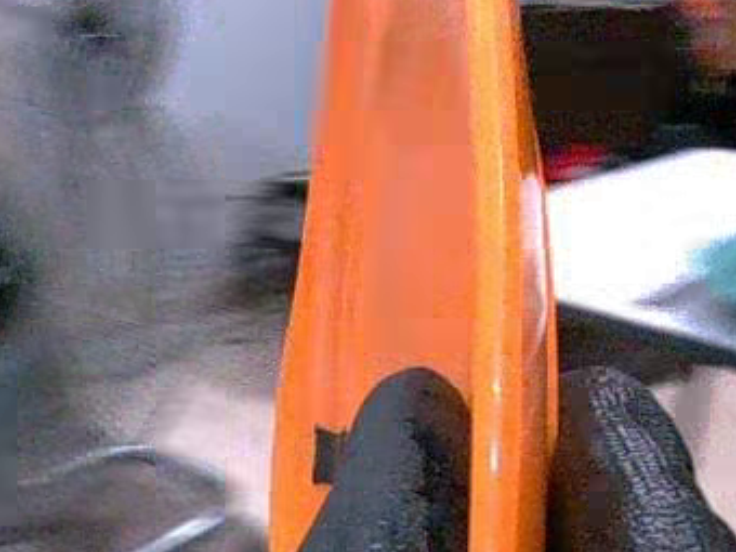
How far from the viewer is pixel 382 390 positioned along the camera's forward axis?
3.42 inches

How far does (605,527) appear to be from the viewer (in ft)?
0.205

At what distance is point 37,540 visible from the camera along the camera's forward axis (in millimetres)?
822

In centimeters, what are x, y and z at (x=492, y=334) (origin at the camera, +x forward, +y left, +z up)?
(7.1, -1.0, -0.5)

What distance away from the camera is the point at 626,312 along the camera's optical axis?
60.5 cm

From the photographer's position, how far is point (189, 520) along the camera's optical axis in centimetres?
84.3

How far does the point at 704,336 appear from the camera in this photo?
564mm

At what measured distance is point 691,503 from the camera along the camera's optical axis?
63mm

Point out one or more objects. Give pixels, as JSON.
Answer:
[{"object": "plate", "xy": [416, 159]}]

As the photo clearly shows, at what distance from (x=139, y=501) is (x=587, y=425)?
2.828ft

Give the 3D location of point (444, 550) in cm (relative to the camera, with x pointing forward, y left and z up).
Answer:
(6.1, -0.5, -2.0)

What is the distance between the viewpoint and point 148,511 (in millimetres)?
857
